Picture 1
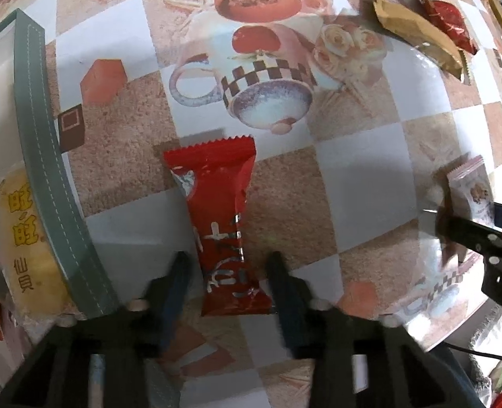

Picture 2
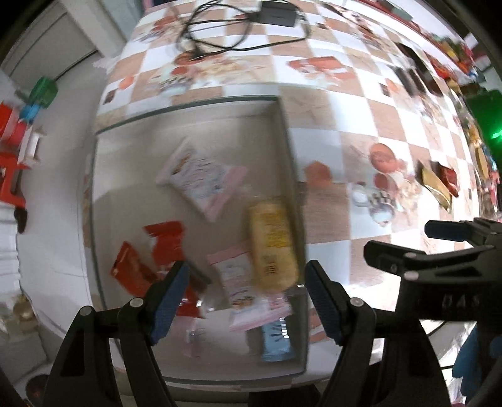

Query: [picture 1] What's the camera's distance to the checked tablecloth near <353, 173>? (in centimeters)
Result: 12.0 cm.
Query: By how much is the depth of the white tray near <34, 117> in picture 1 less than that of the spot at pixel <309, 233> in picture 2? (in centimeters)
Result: 10.1 cm.
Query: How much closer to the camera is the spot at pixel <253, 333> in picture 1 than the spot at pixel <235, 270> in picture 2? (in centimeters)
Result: 4.0 cm.
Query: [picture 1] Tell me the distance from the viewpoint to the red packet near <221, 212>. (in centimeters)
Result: 10.3 cm.
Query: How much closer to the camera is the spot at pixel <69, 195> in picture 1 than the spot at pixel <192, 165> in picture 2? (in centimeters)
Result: 6.4 cm.
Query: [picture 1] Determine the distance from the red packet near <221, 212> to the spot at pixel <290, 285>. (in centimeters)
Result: 4.1 cm.
